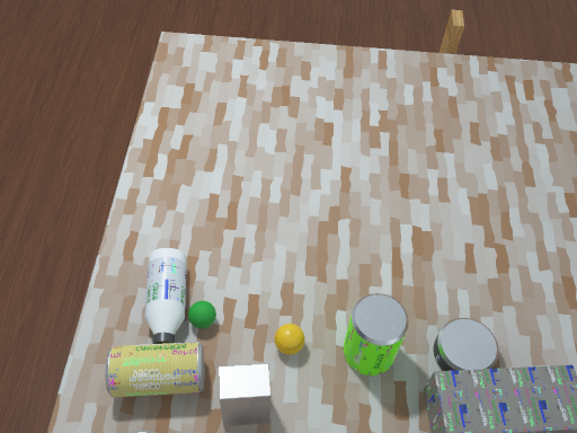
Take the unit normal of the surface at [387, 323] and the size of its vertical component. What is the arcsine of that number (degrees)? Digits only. 90
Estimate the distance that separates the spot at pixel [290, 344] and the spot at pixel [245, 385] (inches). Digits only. 5
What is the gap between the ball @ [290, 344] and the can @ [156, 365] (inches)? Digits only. 4
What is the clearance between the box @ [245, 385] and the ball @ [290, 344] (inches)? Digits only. 2
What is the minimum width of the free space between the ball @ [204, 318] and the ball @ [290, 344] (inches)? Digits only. 3
